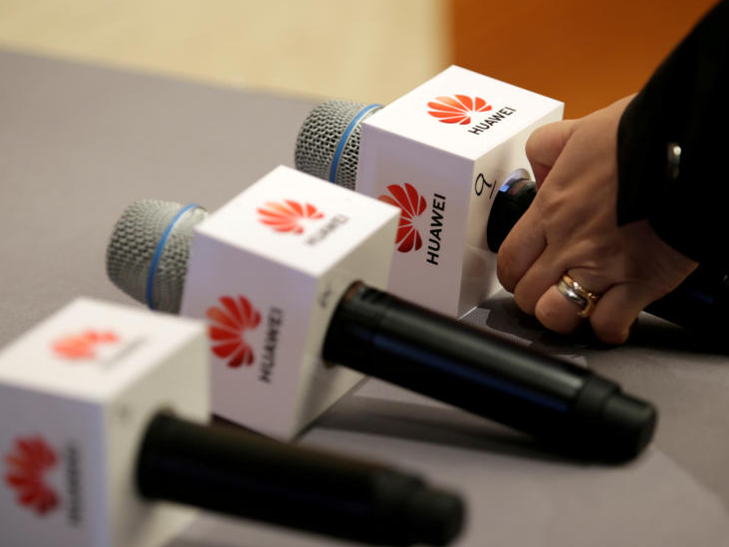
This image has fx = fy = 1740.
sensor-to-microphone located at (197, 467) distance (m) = 0.726
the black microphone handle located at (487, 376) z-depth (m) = 0.801
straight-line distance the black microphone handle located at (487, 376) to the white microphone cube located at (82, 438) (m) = 0.196
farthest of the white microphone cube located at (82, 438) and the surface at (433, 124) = surface at (433, 124)
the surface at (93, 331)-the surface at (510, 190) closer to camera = surface at (93, 331)
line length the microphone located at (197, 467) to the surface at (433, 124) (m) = 0.272
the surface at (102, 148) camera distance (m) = 1.150
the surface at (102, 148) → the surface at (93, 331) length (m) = 0.422
